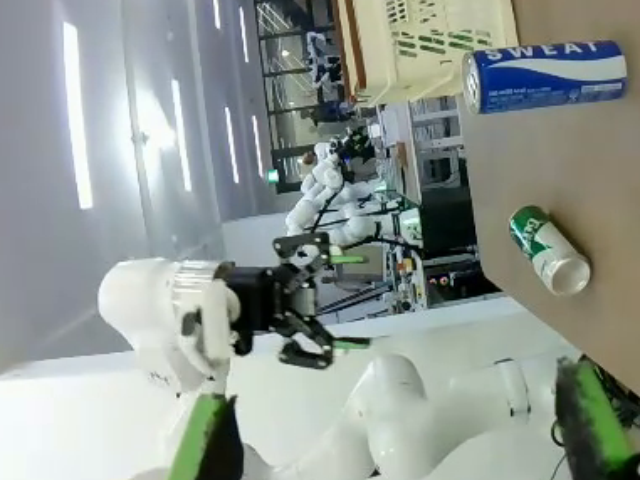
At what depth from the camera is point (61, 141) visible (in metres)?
2.991

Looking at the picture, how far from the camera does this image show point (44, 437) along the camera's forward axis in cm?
205.4

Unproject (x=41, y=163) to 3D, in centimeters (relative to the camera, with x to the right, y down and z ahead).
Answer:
(-139.4, -36.3, 275.8)

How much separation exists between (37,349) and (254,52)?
405.7cm

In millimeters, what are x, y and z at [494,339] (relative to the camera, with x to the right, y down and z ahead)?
(544, 319, 1820)

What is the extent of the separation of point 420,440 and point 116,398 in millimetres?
1434

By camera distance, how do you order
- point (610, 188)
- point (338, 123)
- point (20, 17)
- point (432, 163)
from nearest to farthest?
point (610, 188) < point (20, 17) < point (432, 163) < point (338, 123)

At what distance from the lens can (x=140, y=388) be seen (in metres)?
1.958

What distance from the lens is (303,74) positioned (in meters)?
5.781

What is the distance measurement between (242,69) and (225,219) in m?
1.491

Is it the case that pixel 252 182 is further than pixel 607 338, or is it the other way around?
pixel 252 182

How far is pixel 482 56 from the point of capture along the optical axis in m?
0.444

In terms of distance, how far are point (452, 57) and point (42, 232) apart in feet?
8.337

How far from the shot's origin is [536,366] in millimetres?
912

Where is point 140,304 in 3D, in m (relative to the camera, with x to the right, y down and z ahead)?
(-0.216, 0.077, 0.698)

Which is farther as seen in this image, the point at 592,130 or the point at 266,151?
the point at 266,151

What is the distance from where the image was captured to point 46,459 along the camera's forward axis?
2.070 metres

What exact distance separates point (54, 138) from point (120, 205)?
0.892 m

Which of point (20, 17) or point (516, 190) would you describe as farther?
point (20, 17)

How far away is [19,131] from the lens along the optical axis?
2.564 m

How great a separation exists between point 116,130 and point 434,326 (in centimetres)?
278.4

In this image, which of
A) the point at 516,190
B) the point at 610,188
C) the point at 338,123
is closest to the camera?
the point at 610,188

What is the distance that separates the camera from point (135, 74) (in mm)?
4183
